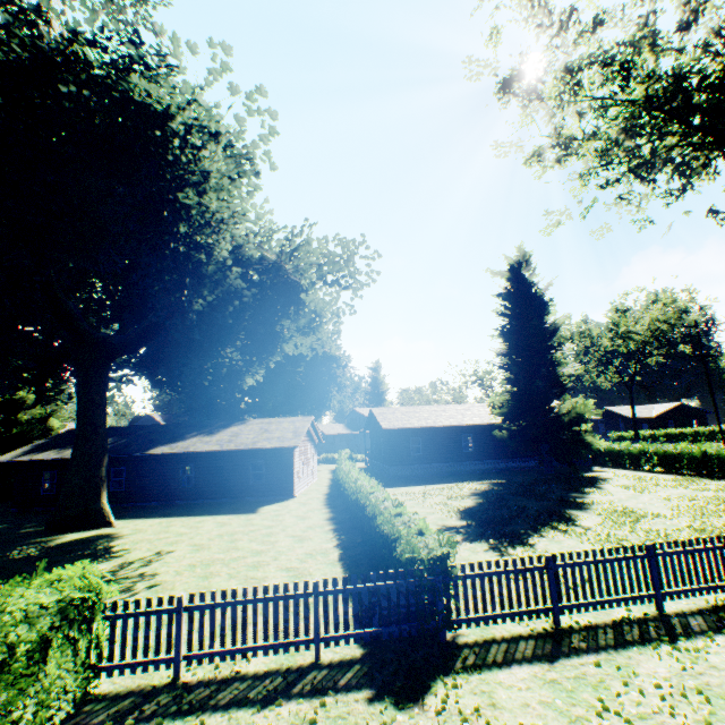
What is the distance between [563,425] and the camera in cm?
2881

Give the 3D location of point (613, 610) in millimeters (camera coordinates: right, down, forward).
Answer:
(5651, 5575, 8164)

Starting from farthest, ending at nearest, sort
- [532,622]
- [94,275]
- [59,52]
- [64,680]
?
[94,275]
[59,52]
[532,622]
[64,680]

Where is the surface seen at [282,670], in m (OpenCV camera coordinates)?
(-1.47, 5.65, 6.66)

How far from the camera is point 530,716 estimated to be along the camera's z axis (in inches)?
209

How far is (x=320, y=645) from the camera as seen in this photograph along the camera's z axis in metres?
6.93

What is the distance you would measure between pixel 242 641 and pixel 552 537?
1157 cm

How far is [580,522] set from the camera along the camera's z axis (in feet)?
50.4

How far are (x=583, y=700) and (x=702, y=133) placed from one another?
1655 centimetres

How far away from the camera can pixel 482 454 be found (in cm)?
3397

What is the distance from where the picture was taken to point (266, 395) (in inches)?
1766

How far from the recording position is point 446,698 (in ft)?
18.7

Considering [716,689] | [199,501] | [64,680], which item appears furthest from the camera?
[199,501]

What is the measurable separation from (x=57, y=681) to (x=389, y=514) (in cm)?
790

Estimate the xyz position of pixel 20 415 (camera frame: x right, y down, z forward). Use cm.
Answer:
(-3295, 508, 3497)

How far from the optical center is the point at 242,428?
28.8m

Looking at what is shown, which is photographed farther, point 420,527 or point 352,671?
point 420,527

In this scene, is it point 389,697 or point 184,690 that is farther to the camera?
point 184,690

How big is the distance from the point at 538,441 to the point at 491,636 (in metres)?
25.6

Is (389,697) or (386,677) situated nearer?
(389,697)

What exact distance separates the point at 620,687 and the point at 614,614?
2.62 metres

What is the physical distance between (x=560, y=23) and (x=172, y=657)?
19.3 metres

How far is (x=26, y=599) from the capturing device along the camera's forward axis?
5020 millimetres
